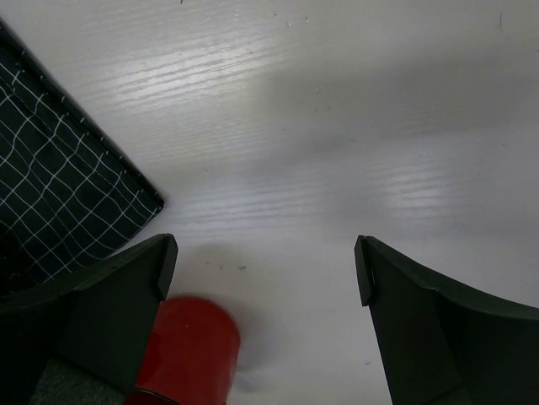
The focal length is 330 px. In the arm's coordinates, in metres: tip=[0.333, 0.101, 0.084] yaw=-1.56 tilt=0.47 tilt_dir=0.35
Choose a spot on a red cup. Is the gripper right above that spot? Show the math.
Red cup: pixel (189, 360)
Going straight down, the gripper lands at: (286, 185)
Error right in the image: about -0.053 m
Error up in the image: about -0.101 m
Image right, in the arm's axes = (cos(yaw), sin(yaw)) = (cos(-1.56), sin(-1.56)) = (0.011, -1.000)
Image up, in the arm's axes = (-sin(yaw), cos(yaw)) = (1.000, 0.011)
Move = error right * image right + error up * image up = -0.053 * (0.011, -1.000) + (-0.101) * (1.000, 0.011) = (-0.102, 0.052) m
New position = tip + move = (0.333, 0.101) + (-0.102, 0.052) = (0.231, 0.153) m
Length of the move = sqrt((-0.102)^2 + 0.052^2) = 0.114 m
Lined up (within 0.02 m)? 0.114 >= 0.02, so no
